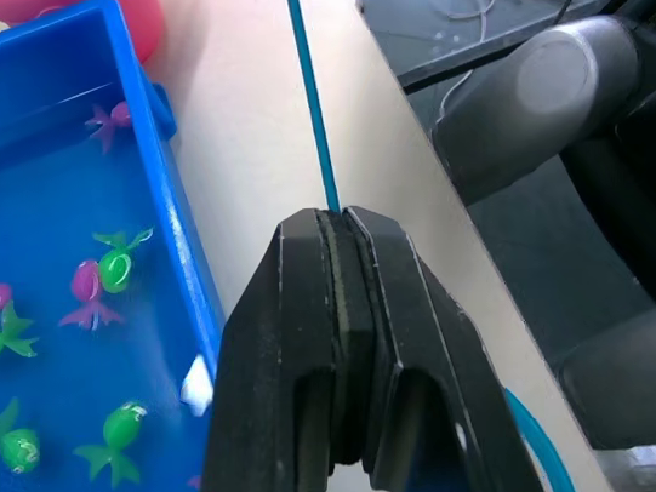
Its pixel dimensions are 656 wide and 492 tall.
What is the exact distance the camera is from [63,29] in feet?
0.809

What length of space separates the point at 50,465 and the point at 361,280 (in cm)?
23.9

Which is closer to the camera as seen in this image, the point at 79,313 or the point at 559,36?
the point at 79,313

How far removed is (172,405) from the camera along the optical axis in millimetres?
235

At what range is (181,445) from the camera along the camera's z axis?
0.752 feet

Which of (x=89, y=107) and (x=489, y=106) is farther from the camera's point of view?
(x=489, y=106)

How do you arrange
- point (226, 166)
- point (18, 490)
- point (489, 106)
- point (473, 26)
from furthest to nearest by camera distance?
point (473, 26)
point (489, 106)
point (226, 166)
point (18, 490)

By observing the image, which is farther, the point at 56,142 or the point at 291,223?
the point at 56,142

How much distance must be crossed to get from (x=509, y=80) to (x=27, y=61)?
13.97 inches

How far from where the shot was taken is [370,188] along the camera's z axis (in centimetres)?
29.2

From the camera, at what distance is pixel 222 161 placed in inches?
11.82

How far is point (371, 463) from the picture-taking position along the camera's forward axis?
6.6 cm

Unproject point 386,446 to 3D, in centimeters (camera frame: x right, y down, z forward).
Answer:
(0.8, 2.6, 6.3)

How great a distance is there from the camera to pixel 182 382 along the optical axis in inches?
9.35

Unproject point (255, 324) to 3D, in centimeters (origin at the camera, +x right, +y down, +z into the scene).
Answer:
(-0.9, 1.0, 6.2)

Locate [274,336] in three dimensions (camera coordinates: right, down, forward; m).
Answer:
(-0.007, 0.011, 0.060)

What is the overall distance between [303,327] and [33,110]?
291mm

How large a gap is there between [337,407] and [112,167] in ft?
0.892

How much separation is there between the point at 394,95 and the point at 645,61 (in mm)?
229

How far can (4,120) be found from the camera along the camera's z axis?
0.901ft

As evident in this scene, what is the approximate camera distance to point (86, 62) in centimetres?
26.6

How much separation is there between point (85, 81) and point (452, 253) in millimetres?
238

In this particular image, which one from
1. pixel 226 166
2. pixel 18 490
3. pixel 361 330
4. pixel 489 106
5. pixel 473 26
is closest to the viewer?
pixel 361 330
